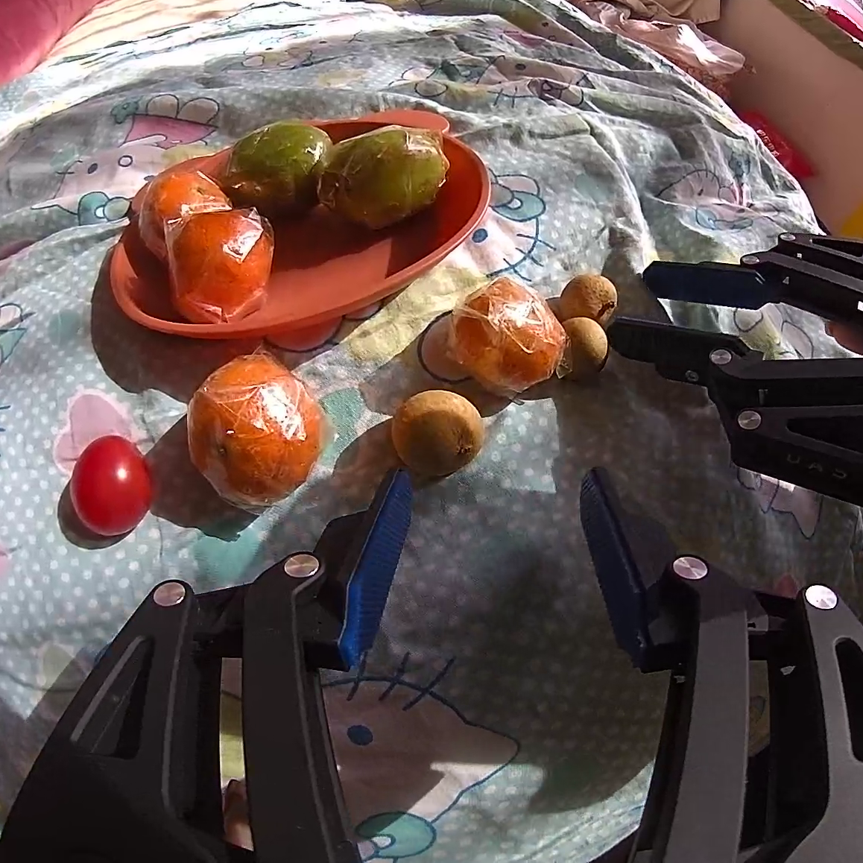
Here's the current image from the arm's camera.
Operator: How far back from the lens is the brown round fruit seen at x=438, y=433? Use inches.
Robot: Around 5.1 inches.
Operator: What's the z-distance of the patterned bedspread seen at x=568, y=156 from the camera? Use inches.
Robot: Around 8.6 inches.
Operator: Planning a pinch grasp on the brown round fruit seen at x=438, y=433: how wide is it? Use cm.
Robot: Around 2.7 centimeters.
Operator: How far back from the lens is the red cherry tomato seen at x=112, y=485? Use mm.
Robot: Around 93 millimeters.
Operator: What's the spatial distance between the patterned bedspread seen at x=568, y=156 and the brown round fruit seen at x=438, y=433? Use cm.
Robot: Around 16.7 centimeters.
